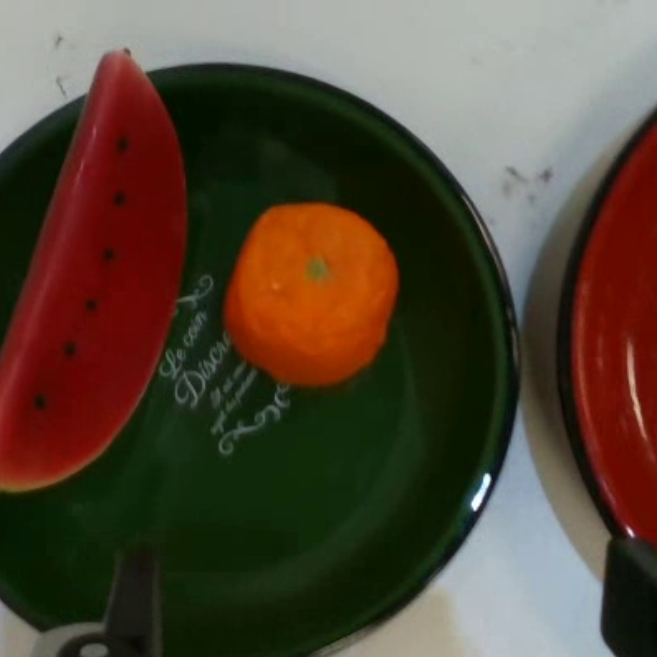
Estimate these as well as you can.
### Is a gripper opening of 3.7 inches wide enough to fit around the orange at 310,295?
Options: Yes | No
Yes

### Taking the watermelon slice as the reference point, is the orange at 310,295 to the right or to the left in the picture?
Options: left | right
right

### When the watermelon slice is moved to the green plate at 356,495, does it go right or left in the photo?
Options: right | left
right

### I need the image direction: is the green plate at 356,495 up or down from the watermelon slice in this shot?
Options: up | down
down

